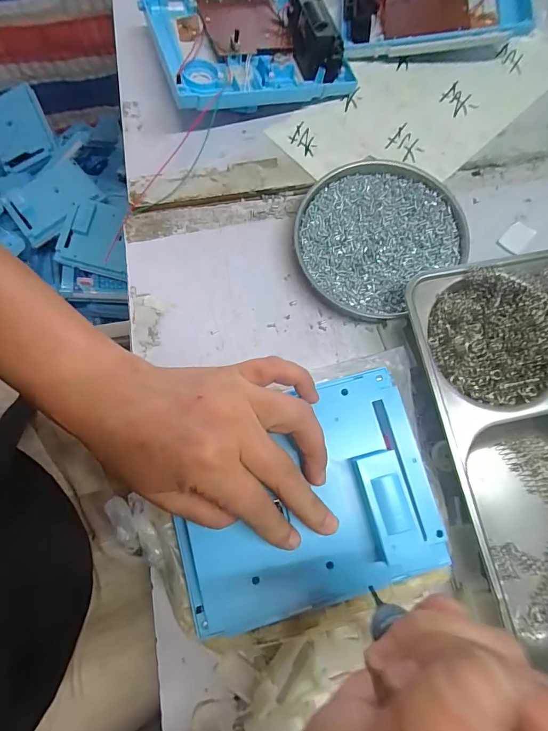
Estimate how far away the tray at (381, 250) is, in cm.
32.8
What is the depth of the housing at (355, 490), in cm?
23.9
